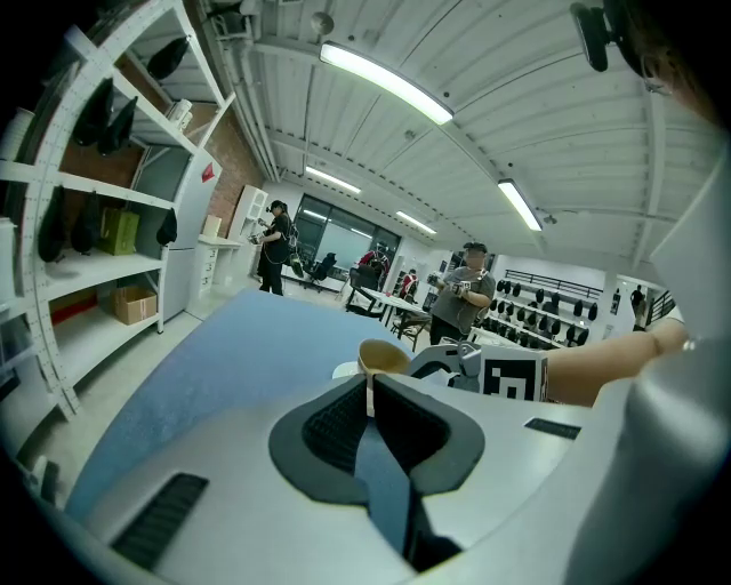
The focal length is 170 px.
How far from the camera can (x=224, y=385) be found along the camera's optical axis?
0.582ft

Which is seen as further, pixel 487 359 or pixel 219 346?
pixel 219 346

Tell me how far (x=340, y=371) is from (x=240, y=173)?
3804 mm

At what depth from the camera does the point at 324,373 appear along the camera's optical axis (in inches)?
12.16

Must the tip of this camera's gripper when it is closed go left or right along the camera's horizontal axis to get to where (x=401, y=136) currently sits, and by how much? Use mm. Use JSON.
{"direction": "right", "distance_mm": 460}

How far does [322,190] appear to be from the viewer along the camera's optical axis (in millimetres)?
4296

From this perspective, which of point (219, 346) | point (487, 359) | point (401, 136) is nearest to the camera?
point (487, 359)

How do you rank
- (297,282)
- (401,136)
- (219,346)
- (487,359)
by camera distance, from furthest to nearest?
(297,282) > (401,136) > (219,346) > (487,359)

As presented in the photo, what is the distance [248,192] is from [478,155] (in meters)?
3.851

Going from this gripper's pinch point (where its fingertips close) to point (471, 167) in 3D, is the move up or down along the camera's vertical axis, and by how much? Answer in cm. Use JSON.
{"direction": "up", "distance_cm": 174.6}

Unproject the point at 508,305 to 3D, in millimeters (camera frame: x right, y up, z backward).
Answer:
(2737, -311, -2763)

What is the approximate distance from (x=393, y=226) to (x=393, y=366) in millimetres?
4786

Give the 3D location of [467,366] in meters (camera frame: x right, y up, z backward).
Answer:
(0.107, -0.082, -0.159)

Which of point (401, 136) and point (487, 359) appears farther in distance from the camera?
point (401, 136)

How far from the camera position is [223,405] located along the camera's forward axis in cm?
15.0

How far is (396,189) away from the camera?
10.585 ft

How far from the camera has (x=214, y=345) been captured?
0.236 meters

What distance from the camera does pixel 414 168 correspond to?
2449mm

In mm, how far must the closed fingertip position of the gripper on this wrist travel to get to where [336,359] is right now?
292

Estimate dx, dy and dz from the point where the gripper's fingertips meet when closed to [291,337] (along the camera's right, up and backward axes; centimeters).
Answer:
(-18.6, -6.1, -27.5)

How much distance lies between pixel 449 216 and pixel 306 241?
147.08 inches

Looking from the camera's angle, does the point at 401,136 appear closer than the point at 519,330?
Yes

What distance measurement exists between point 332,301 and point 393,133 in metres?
3.462

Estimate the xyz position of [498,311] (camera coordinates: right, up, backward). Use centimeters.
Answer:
(261.2, -43.3, -291.7)

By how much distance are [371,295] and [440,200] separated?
8.439ft

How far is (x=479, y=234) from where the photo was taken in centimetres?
382.1

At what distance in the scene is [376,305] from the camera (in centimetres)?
246.4
